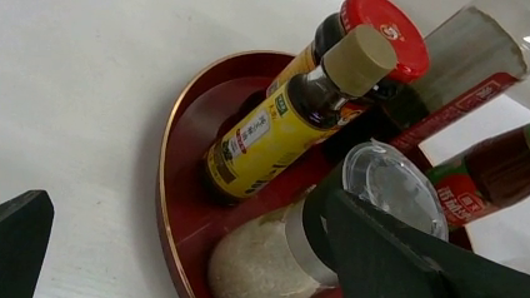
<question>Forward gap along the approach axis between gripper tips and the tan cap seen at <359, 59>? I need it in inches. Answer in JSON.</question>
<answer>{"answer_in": 3.9}</answer>
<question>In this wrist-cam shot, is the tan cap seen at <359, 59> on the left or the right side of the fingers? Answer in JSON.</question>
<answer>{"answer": "right"}</answer>
